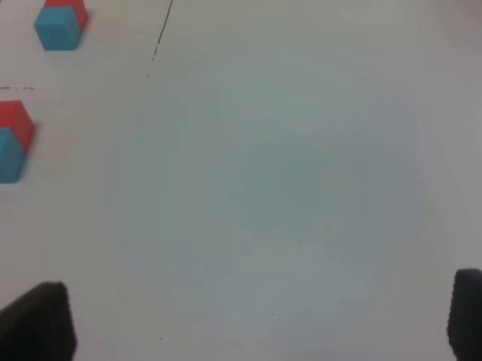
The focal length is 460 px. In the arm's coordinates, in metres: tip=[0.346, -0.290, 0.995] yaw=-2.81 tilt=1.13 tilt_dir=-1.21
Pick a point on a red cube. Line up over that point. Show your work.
Red cube: pixel (16, 119)
Spot straight below the gripper: below the picture
Offset right in the picture: about -0.224 m
Offset up in the picture: about 0.291 m
Picture right, in the arm's axes = (cos(yaw), sin(yaw)) = (cos(-2.81), sin(-2.81)) = (-0.946, -0.326)
Picture up, in the arm's axes = (-sin(yaw), cos(yaw)) = (0.326, -0.946)
Move = offset right * picture right + offset up * picture up = -0.224 * (-0.946, -0.326) + 0.291 * (0.326, -0.946) = (0.307, -0.202) m
Target = tip + move = (0.346, -0.290) + (0.307, -0.202) = (0.653, -0.492) m
Length of the move = sqrt(0.307^2 + (-0.202)^2) = 0.367 m
Lined up already (within 0.02 m)? 0.367 >= 0.02, so no
